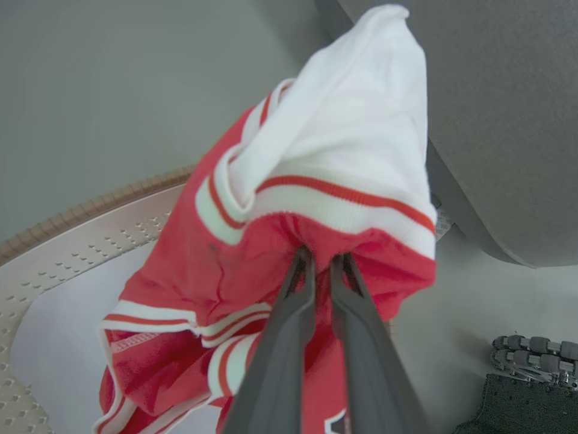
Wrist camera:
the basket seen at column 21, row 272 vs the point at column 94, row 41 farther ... the point at column 94, row 41
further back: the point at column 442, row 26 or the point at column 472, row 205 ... the point at column 472, row 205
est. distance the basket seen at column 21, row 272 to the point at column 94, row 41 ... 321 millimetres
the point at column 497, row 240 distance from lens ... 356 millimetres
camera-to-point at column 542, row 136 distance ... 258 millimetres
